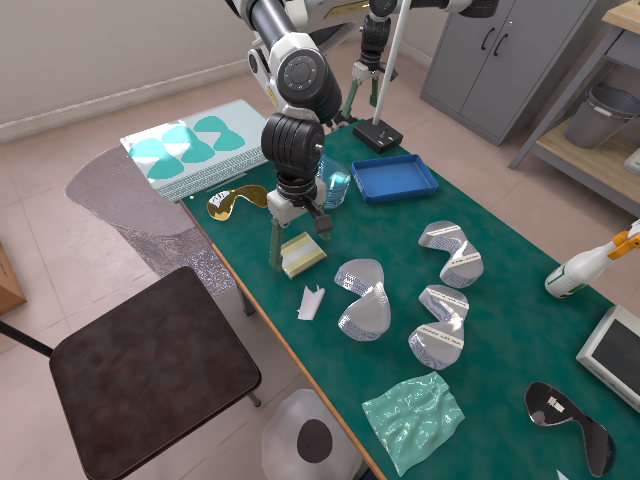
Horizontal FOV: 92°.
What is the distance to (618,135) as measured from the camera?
2.036 m

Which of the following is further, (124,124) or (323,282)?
(124,124)

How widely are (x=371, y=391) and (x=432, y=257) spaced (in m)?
0.327

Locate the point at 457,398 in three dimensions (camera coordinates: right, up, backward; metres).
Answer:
(0.239, -0.276, -0.539)

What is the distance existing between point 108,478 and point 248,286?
52.4 centimetres

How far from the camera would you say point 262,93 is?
7.794 ft

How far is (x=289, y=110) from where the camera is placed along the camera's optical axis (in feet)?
1.423

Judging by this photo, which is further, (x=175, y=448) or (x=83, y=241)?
(x=83, y=241)

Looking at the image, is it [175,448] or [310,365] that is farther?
[175,448]

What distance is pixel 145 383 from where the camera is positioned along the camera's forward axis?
777mm

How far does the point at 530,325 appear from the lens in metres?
0.630

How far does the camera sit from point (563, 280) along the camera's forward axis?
637mm

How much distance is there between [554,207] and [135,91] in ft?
9.302

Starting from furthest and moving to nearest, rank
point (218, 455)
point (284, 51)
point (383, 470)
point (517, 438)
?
point (218, 455), point (517, 438), point (383, 470), point (284, 51)

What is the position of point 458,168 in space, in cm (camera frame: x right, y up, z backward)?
(92.1, 47.5, -205.7)

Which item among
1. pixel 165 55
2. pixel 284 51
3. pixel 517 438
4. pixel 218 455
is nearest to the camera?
pixel 284 51

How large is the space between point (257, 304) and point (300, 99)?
38.2cm

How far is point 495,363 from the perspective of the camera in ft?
1.902

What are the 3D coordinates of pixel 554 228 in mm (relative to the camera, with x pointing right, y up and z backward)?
(1376, 68, -1817)

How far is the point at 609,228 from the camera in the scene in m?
1.854

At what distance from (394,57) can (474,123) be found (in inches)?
71.22

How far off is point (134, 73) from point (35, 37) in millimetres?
493

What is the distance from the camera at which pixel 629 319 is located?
2.036ft
